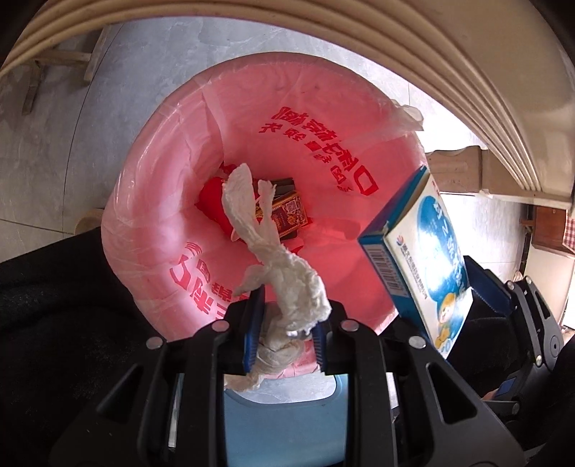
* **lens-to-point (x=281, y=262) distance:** 94 millimetres
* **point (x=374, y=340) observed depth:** 68 millimetres
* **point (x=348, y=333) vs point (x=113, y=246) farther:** Point (x=113, y=246)
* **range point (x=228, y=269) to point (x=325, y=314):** 215 millimetres
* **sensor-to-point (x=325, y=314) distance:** 85 millimetres
